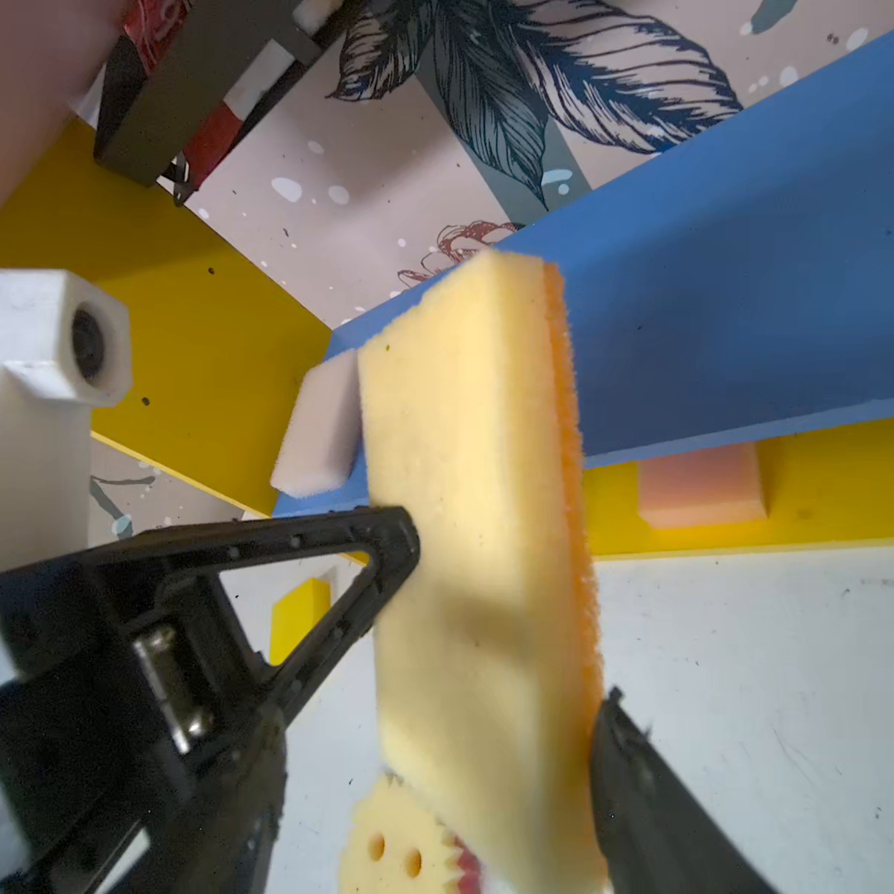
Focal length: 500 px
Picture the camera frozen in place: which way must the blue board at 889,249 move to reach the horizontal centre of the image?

Left

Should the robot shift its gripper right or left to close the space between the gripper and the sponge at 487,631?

Right

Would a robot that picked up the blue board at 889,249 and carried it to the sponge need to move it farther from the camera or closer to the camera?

Closer

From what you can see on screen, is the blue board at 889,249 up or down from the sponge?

Up

